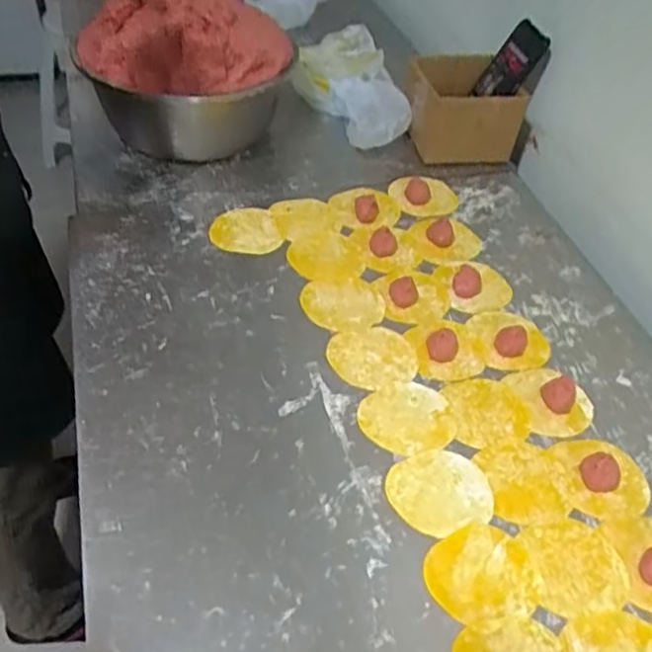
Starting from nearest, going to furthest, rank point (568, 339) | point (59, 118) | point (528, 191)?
point (568, 339) < point (528, 191) < point (59, 118)

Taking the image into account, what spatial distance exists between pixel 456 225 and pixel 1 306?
0.552 metres

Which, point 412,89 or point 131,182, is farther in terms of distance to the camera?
point 412,89

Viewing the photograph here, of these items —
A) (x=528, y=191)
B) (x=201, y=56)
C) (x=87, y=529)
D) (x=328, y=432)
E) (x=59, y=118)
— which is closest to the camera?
(x=87, y=529)

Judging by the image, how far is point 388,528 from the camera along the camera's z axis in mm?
547

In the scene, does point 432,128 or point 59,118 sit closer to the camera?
point 432,128

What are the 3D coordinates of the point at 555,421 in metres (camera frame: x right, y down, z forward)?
(0.220, 0.091, 0.632)

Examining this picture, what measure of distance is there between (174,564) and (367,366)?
0.261 meters

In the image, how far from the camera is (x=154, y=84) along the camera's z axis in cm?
80.0

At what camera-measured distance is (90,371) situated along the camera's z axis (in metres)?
0.630

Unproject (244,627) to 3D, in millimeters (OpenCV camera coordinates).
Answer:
(-60, 221, 482)

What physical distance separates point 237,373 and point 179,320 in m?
0.090

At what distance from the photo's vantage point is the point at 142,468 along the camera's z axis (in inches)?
22.15

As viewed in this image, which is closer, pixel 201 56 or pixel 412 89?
pixel 201 56

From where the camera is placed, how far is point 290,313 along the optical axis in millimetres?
707

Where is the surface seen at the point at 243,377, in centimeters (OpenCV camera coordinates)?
(-8.0, 5.0, 63.6)

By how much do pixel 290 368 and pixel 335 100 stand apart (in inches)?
17.84

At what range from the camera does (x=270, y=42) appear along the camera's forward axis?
751mm

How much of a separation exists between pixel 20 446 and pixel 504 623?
0.662m

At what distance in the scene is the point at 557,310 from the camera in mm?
737

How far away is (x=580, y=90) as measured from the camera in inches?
34.23

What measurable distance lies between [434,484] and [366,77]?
580mm

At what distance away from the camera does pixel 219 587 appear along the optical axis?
0.501 metres
